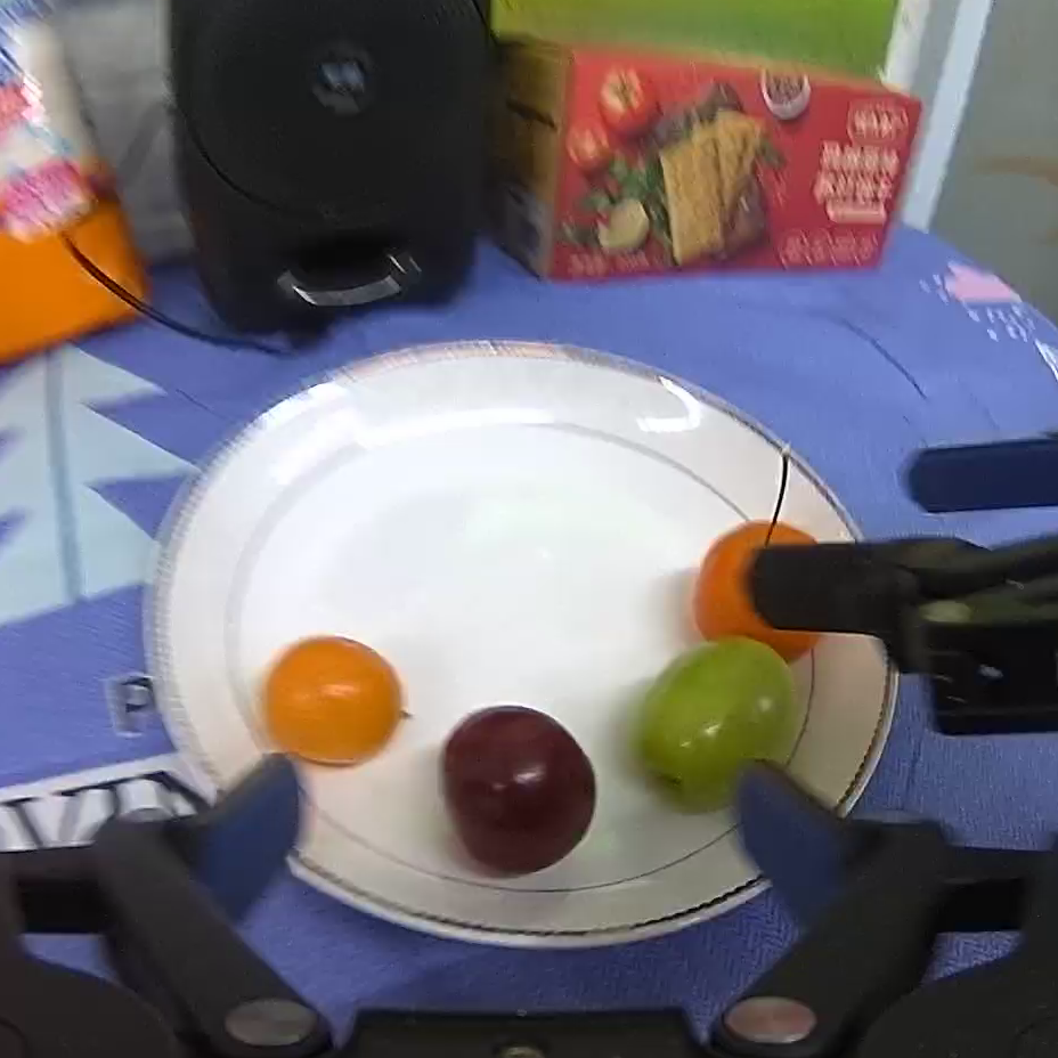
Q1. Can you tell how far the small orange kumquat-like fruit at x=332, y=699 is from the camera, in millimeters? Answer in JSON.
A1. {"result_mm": 188}

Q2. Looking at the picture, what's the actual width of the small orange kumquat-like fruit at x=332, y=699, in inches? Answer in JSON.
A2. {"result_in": 1.3}

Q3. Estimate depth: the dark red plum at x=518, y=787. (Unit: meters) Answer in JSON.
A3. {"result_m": 0.170}

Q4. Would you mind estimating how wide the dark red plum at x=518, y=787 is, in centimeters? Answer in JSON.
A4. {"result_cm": 3.2}

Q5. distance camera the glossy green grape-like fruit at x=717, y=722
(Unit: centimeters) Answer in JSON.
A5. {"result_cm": 18.6}

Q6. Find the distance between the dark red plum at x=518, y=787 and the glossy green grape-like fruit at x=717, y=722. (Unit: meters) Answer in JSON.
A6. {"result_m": 0.049}

